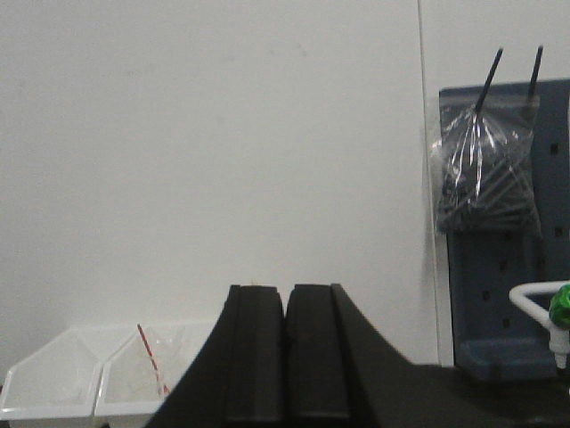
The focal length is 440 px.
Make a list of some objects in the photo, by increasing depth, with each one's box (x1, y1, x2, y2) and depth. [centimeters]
1. white plastic bin: [94, 321, 215, 428]; 72.0 cm
2. clear plastic bag: [432, 95, 541, 235]; 77.8 cm
3. white plastic bin: [0, 328, 132, 428]; 79.8 cm
4. dark blue pegboard: [447, 79, 570, 382]; 82.6 cm

